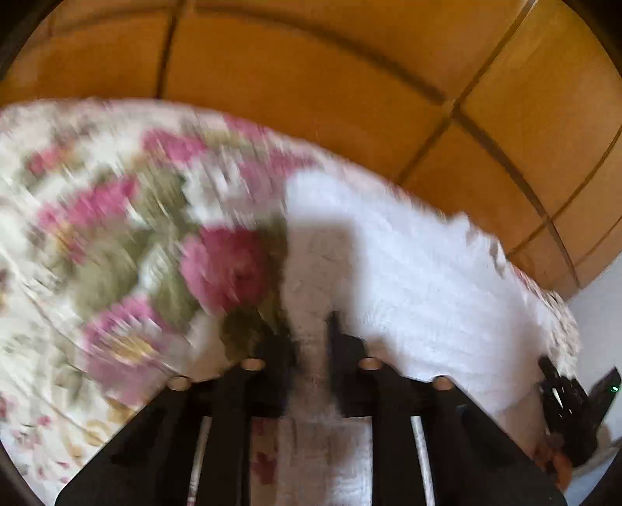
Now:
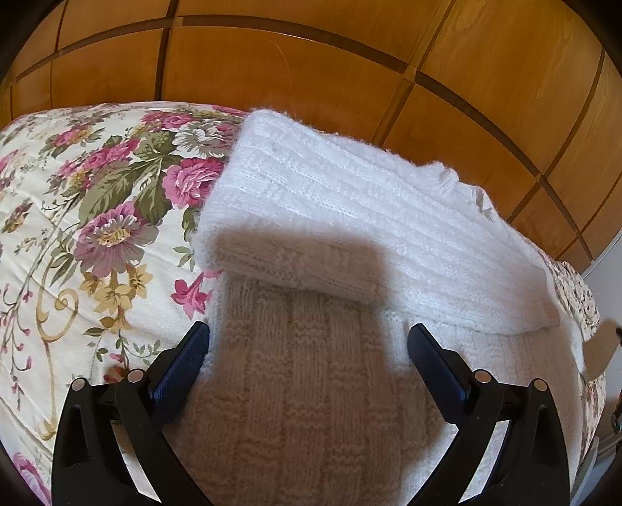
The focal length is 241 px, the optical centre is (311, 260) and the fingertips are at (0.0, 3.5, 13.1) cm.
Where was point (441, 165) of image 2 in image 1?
[466, 218]
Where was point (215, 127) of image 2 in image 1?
[237, 170]
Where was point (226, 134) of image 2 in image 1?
[253, 186]
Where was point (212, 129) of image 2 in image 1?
[233, 172]
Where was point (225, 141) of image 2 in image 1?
[254, 198]
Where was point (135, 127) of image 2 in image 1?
[131, 154]
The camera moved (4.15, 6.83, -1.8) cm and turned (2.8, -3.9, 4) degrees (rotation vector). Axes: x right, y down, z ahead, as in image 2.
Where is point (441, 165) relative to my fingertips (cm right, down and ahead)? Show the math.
Match in image 1: (466, 218)
Lens distortion: too large to triangulate
Depth by eye: about 25.9 cm
Right of the camera: about 16.7 cm
Down from the camera: about -12.2 cm
Offset = (right, down, depth) - fingertips = (16.7, -12.2, 25.9) - (0.0, 3.5, 13.1) = (16.7, -15.7, 12.8) cm
Is that point where the fingertips would close? no
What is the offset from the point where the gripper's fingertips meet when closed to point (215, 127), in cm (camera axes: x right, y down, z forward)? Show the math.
Match in image 1: (237, 170)
Lens distortion: too large to triangulate
Depth by eye: about 19.4 cm
Right of the camera: about -9.3 cm
Down from the camera: about -12.8 cm
Offset = (right, down, depth) - fingertips = (-9.3, -12.8, 19.4) - (0.0, 3.5, 13.1) = (-9.3, -16.3, 6.3) cm
Is that point where the fingertips would close? no
